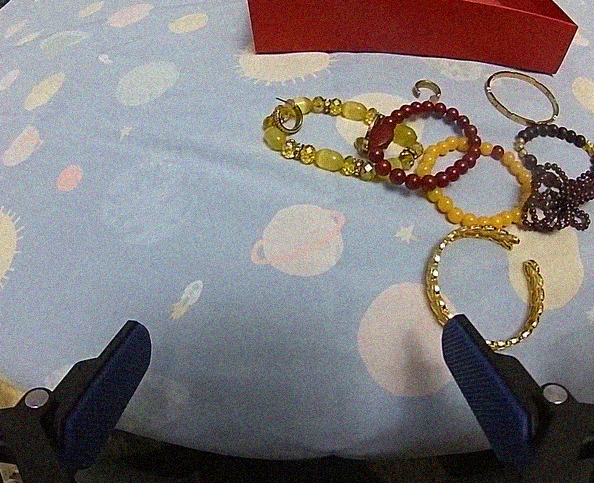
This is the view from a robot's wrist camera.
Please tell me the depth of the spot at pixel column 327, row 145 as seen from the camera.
18 cm
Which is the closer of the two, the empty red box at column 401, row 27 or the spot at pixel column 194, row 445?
The spot at pixel column 194, row 445
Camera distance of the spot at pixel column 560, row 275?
14 cm
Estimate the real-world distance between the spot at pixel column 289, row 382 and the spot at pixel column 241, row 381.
2 cm
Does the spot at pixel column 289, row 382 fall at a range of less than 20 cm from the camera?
Yes
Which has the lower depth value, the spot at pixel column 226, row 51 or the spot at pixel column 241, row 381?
The spot at pixel column 241, row 381
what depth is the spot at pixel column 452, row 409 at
12 cm
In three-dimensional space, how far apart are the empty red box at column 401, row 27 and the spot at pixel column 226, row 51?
12 cm
